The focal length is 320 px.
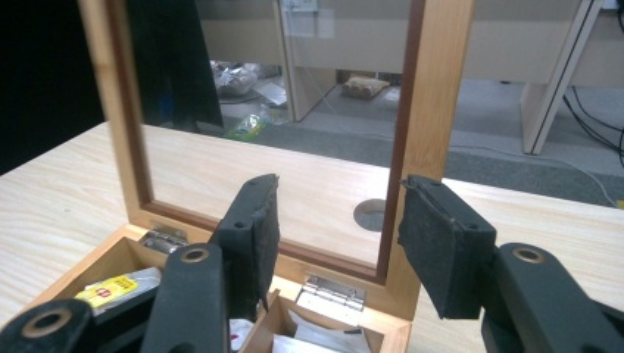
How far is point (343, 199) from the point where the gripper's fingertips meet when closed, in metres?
0.07

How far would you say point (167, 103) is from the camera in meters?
0.22

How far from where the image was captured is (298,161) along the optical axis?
0.19 metres

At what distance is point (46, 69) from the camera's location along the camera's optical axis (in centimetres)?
85.2

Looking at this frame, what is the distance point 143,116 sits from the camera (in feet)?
0.74

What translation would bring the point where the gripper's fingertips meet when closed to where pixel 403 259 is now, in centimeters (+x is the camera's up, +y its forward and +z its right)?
(-3.6, 5.3, 3.9)

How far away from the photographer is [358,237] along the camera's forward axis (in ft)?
0.59

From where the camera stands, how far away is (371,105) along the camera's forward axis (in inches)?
6.04

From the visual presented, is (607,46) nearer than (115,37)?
No

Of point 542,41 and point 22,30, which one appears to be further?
point 542,41

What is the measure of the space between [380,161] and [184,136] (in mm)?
138

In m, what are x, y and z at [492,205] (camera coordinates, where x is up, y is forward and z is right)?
(-0.031, 0.340, 0.193)

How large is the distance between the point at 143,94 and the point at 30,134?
2.968ft

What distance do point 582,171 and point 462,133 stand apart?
49.4 centimetres

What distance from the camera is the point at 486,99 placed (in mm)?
1833

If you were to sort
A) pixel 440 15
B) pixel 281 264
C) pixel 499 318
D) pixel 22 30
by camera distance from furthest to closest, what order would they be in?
1. pixel 22 30
2. pixel 281 264
3. pixel 440 15
4. pixel 499 318

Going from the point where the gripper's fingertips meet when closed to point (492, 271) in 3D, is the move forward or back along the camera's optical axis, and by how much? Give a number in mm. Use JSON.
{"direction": "back", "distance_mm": 44}

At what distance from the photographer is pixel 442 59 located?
0.13 metres

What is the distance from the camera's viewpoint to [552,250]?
28.8cm

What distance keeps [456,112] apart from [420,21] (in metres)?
1.80

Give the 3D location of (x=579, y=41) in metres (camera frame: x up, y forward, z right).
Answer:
(0.474, 1.119, 0.942)

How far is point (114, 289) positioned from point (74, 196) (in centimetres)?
27.0

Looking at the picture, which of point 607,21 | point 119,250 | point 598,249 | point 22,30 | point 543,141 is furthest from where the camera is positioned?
point 543,141

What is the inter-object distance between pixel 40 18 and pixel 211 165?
0.95 m

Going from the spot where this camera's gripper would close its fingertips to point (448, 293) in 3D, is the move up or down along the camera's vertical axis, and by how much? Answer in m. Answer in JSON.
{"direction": "down", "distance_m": 0.021}

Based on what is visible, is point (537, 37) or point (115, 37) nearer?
point (115, 37)

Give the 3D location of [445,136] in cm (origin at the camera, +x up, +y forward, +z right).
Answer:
(1.8, 14.0, 5.8)
